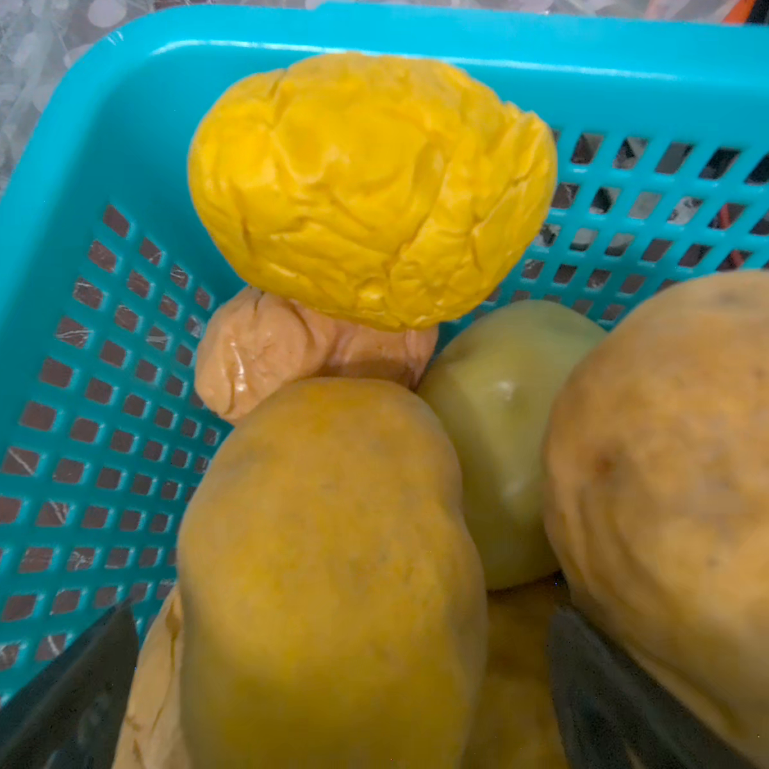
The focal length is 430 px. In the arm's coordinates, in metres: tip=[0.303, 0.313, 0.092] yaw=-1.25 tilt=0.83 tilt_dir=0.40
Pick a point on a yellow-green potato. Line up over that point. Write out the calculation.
Yellow-green potato: at (496, 377)
Spot straight below the gripper: (341, 625)
Offset right in the picture ≈ 0.045 m
Offset up in the picture ≈ 0.060 m
Picture right, in the arm's axes = (cos(yaw), sin(yaw)) = (cos(-1.25), sin(-1.25)) = (0.315, -0.949)
Picture up, in the arm's axes = (-sin(yaw), cos(yaw)) = (0.949, 0.315)
Move = offset right × picture right + offset up × picture up = 0.045 × (0.315, -0.949) + 0.060 × (0.949, 0.315) = (0.071, -0.024) m
Target = tip + move = (0.303, 0.313) + (0.071, -0.024) = (0.374, 0.289) m
Length of the move = √(0.071² + (-0.024)²) = 0.075 m
Lined up before moving (within 0.02 m)? 0.075 ≥ 0.02, so no
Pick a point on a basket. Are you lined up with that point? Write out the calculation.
Basket: at (753, 148)
Spot straight below the gripper: (341, 625)
Offset right in the picture ≈ 0.101 m
Offset up in the picture ≈ 0.099 m
Picture right, in the arm's axes = (cos(yaw), sin(yaw)) = (cos(-1.25), sin(-1.25)) = (0.315, -0.949)
Picture up, in the arm's axes = (-sin(yaw), cos(yaw)) = (0.949, 0.315)
Move = offset right × picture right + offset up × picture up = 0.101 × (0.315, -0.949) + 0.099 × (0.949, 0.315) = (0.126, -0.065) m
Target = tip + move = (0.303, 0.313) + (0.126, -0.065) = (0.429, 0.248) m
Length of the move = √(0.126² + (-0.065)²) = 0.142 m
Lined up (within 0.02 m)? 0.142 ≥ 0.02, so no
